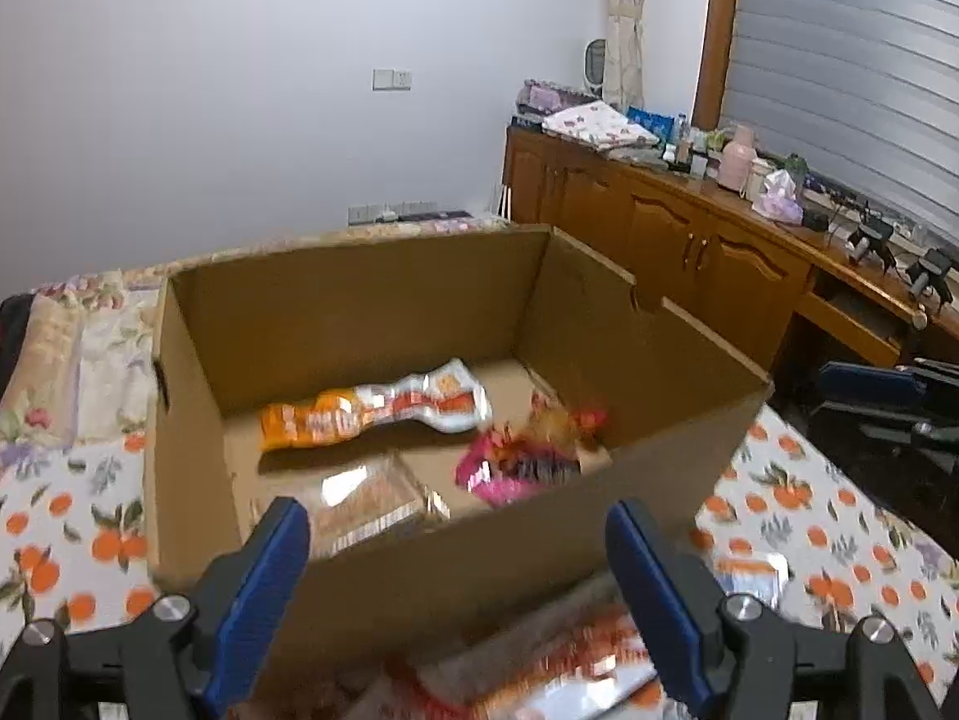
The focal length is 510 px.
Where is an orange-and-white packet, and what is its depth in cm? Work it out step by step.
Position in the image: (375, 408)
Edge pixels: (260, 429), (485, 391)
Size in pixels = √((485 - 260)² + (429 - 391)²) = 228 px
Actual size ≈ 17.0 cm
Depth = focal length · actual size / size in pixels = 510 · 17.0 / 228 = 38.0 cm
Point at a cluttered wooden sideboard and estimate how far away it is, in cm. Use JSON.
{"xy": [711, 256], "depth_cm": 140.3}
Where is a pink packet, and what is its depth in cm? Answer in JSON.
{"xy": [514, 461], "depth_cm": 34.0}
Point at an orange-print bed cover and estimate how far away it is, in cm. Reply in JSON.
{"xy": [55, 552], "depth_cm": 23.5}
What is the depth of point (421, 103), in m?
1.956
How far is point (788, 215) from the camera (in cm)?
125.3
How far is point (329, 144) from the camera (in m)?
1.888
